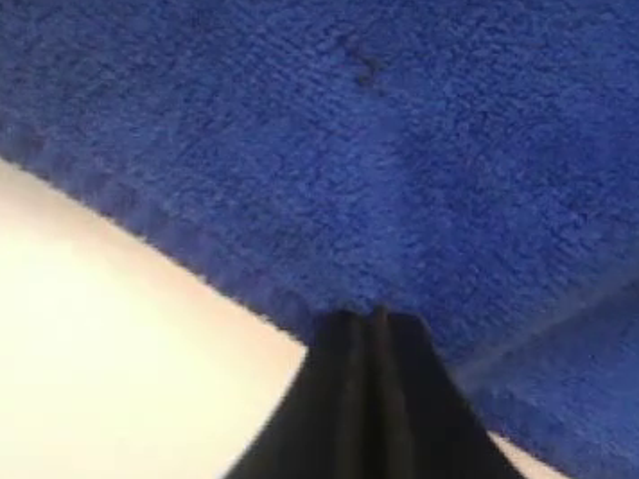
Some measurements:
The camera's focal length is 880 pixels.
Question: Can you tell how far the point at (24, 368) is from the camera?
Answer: It's about 146mm away.

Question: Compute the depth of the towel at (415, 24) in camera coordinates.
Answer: Its depth is about 123mm.

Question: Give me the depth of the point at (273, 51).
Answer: The camera is 122mm from the point at (273, 51).

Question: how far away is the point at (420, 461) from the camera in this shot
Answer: Around 83mm.

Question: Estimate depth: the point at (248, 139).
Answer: Roughly 124mm.

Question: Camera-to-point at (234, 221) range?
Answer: Estimated at 125mm.

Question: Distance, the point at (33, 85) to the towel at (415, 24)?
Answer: About 53mm.

